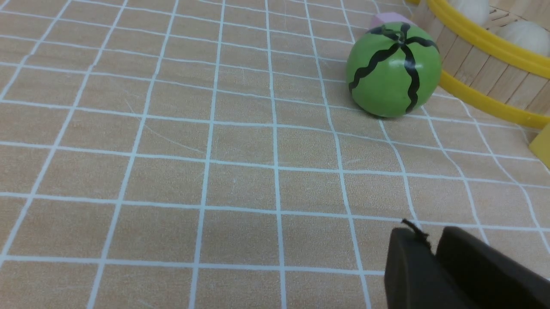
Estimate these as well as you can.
| farther from lens, pixel (258, 131) or pixel (221, 274) | pixel (258, 131) |
| pixel (115, 173) distance to camera (centimetres) | 24.3 |
| pixel (304, 79) distance from lens (centimetres) | 35.6 |
